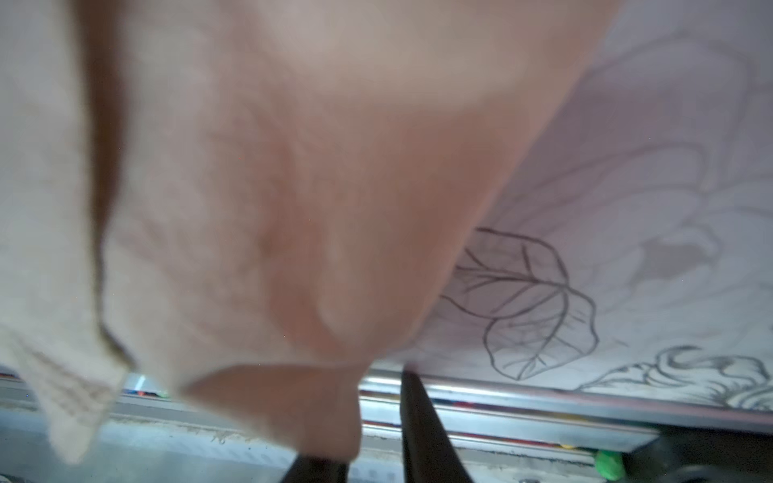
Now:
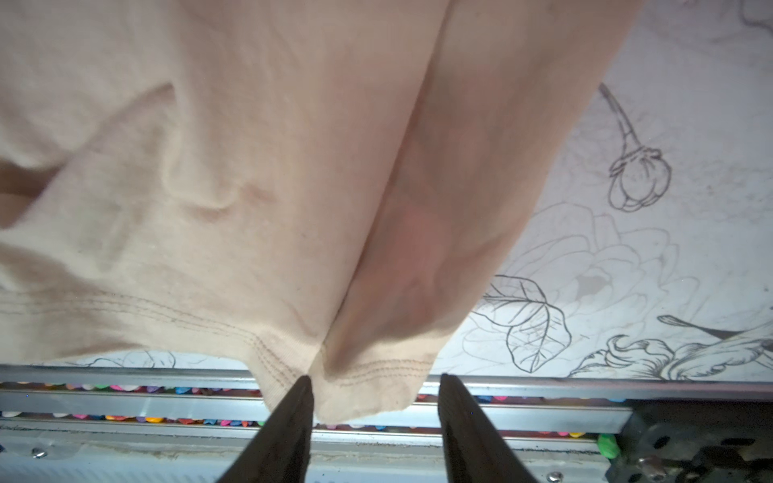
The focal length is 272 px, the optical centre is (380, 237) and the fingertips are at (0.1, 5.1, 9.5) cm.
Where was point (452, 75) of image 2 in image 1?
out of view
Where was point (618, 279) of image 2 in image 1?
[735, 253]
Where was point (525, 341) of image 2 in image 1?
[516, 340]
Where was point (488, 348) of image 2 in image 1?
[452, 345]
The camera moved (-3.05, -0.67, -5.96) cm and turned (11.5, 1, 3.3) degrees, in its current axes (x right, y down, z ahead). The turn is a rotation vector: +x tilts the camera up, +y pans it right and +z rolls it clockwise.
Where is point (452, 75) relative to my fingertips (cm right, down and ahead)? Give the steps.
In image 1: out of view, so can't triangulate
Depth: about 7.9 cm
Right of the camera: about 2.1 cm
Down from the camera: about -4.4 cm
From the fingertips = (right, down, depth) - fingertips = (2.1, -4.4, 7.9) - (0.1, 5.1, 9.5) = (2.0, -9.5, -1.6) cm
Would closing now pinch that exact spot? no
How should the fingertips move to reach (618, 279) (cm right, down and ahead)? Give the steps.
In image 1: (735, 253)
Lens distortion: small
With the camera's turn undone = (735, 253) rotated by (-11.5, -1, -3.3) degrees = (733, 287)
Parallax in x = 733 - 618 = 115 px
Pixels from centre = 733 - 380 = 353 px
Depth = (focal length * move right - pixels from centre * move ahead) / parallax = (272 * (-3.05) - 353 * (-5.96)) / 115 = (-829.6 - (-2103.88)) / 115 = 1274.28 / 115 = 11.1 cm
Right of the camera = (x - centre x) * depth / focal length = (618 - 380) * 11.1 / 272 = 9.7 cm
Down from the camera = (y - centre y) * depth / focal length = (279 - 237) * 11.1 / 272 = 1.7 cm
From the fingertips = (right, down, depth) - fingertips = (9.7, 1.7, 11.1) - (0.1, 5.1, 9.5) = (9.6, -3.4, 1.6) cm
Would closing now pinch that exact spot? no
